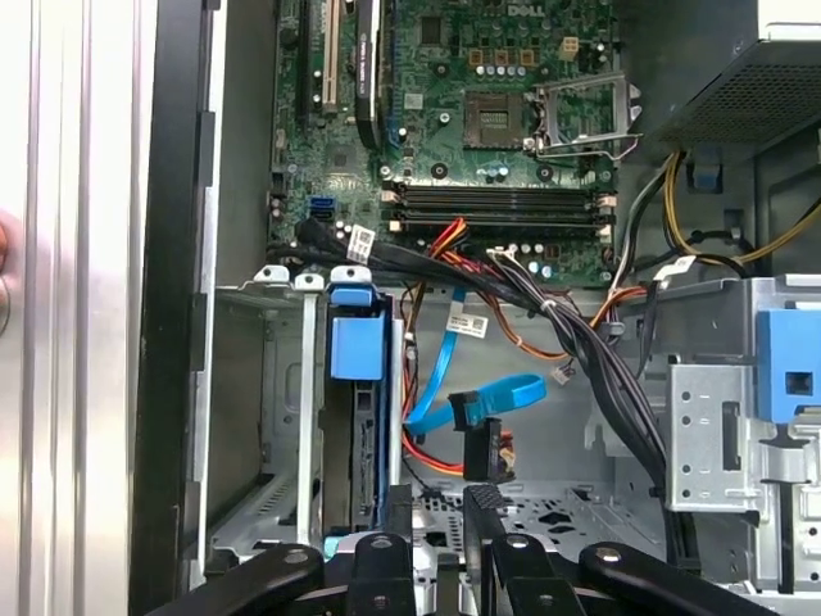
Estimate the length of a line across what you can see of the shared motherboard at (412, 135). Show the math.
True size ~ 24.7 cm
Opposite edges: (275, 129), (629, 145)
Apparent size = sqrt((629 - 275)**2 + (145 - 129)**2) = 354 px
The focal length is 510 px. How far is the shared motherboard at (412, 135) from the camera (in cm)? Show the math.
Distance = focal length * true size / apparent size = 510 * 24.7 / 354 = 35.6 cm
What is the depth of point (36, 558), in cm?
37.0
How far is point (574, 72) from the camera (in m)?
0.365
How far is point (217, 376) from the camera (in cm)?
27.8
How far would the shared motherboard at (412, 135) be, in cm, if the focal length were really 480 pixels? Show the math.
Distance = focal length * true size / apparent size = 480 * 24.7 / 354 = 33.5 cm
